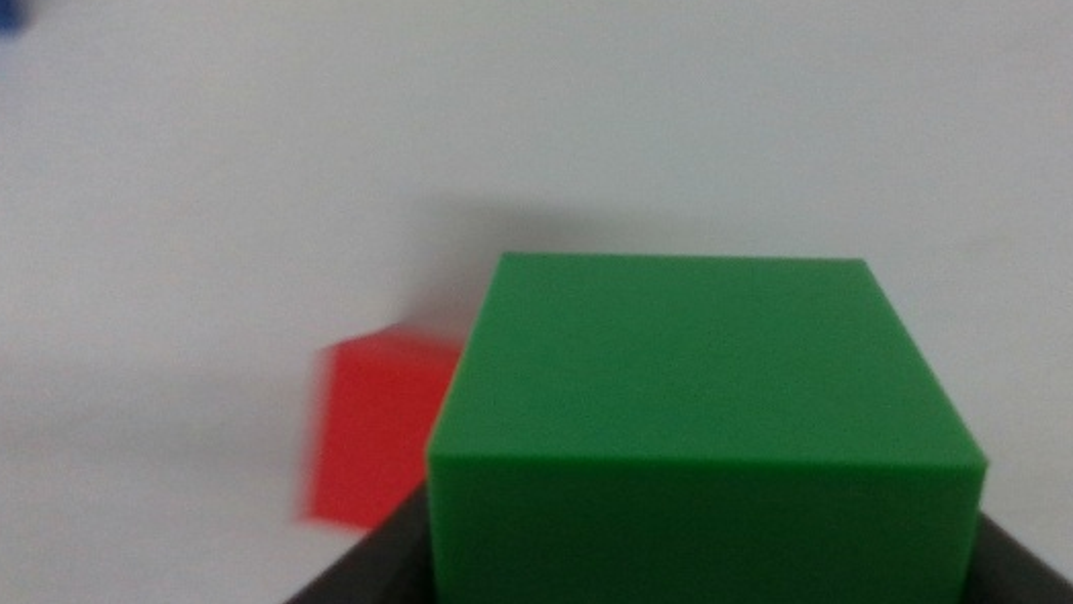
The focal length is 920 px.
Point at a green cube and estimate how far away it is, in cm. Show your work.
Position in the image: (703, 459)
Endpoints: (428, 457), (983, 457)
Size in the image = 983 − 428 = 555 px
True size ≈ 5.6 cm
Distance from the camera = focal length × true size / size in the image = 920 × 5.6 / 555 = 9.3 cm
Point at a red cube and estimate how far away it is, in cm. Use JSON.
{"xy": [375, 433], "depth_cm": 24.7}
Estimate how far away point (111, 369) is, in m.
0.309
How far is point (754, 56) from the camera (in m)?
0.285
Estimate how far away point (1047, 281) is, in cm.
28.4
